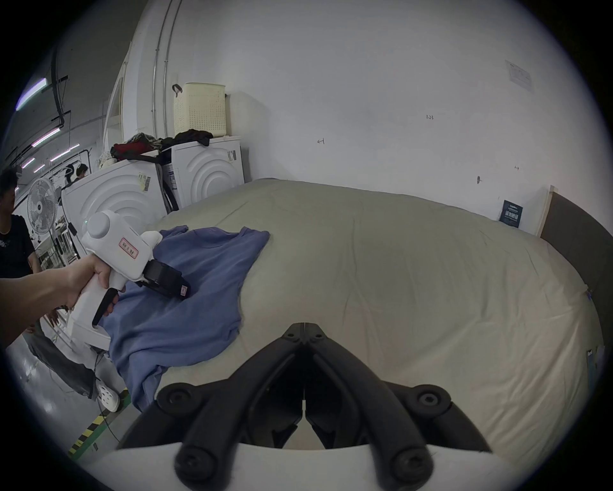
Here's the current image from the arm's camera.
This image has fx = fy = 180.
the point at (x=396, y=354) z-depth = 194 mm
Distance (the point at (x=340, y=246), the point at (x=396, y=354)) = 267 mm
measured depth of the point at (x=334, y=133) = 950 mm
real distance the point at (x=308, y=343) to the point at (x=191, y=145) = 1154 mm
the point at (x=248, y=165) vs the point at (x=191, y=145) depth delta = 549 mm
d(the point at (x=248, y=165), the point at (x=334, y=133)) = 752 mm
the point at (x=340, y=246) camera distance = 417 mm
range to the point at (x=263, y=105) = 1030 mm
